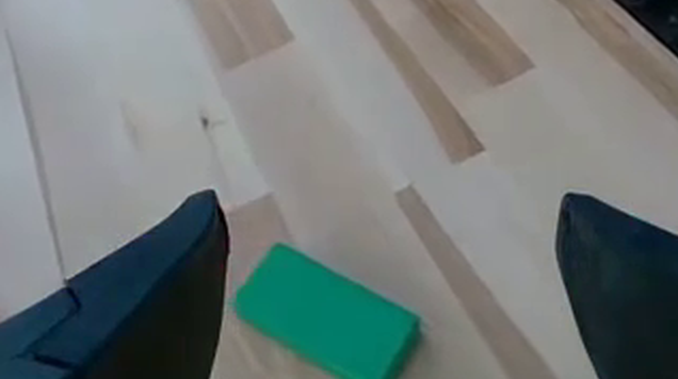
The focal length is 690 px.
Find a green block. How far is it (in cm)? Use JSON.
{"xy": [310, 307], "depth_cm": 24.0}
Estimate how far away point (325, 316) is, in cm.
23.7
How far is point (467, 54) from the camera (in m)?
0.316
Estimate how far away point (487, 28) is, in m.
0.325
